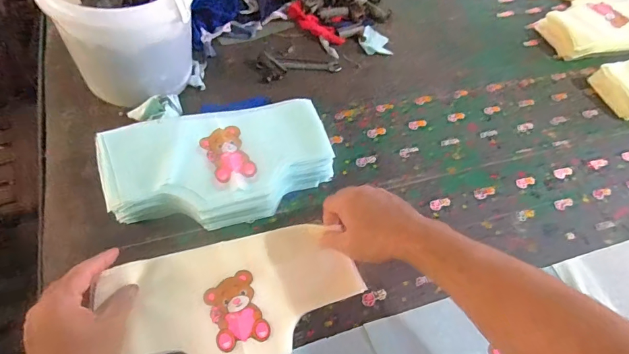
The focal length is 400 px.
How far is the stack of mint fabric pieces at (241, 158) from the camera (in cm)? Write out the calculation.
Edge pixels: (101, 186), (334, 153)
Real span ~ 31.8 cm
Apparent span = sqrt((334 - 101)**2 + (186 - 153)**2) = 235 px
Depth = focal length * real span / apparent span = 400 * 31.8 / 235 = 54.1 cm
